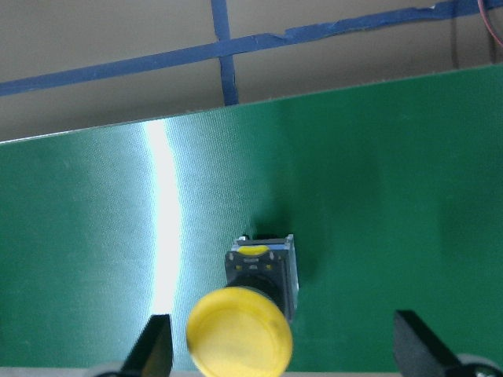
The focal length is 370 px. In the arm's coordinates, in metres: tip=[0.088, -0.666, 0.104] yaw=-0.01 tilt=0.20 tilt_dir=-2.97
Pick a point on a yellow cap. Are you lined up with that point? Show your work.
Yellow cap: pixel (240, 334)
Going straight down, the gripper lands at: (280, 320)
Gap right in the picture ≈ -0.011 m
Gap up in the picture ≈ 0.007 m, after correcting for the viewing angle (in raw pixels, the point is below the landing spot)
Picture right, in the arm's axes = (cos(yaw), sin(yaw)) = (cos(-0.01), sin(-0.01)) = (1.000, -0.010)
Picture up, in the arm's axes = (-sin(yaw), cos(yaw)) = (0.010, 1.000)
Move = gap right × picture right + gap up × picture up = -0.011 × (1.000, -0.010) + 0.007 × (0.010, 1.000) = (-0.011, 0.007) m
Target = tip + move = (0.088, -0.666) + (-0.011, 0.007) = (0.077, -0.659) m
Distance to move = √((-0.011)² + 0.007²) = 0.013 m
Lined up (within 0.02 m)? 0.013 < 0.02, so yes
